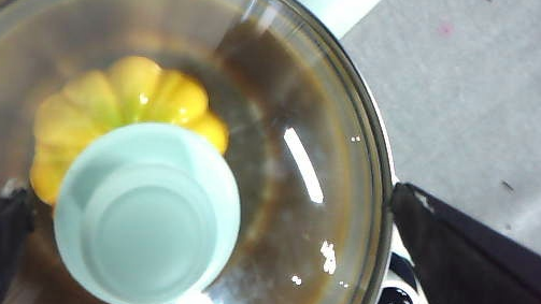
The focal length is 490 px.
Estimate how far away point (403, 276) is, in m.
0.240
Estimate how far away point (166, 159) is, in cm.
11.6
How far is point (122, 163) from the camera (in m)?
0.114
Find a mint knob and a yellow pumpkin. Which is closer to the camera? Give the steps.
Mint knob: pixel (146, 213), depth ≈ 10.5 cm
Yellow pumpkin: pixel (130, 100), depth ≈ 15.0 cm
Depths: 10.5 < 15.0
Closer to the camera: mint knob
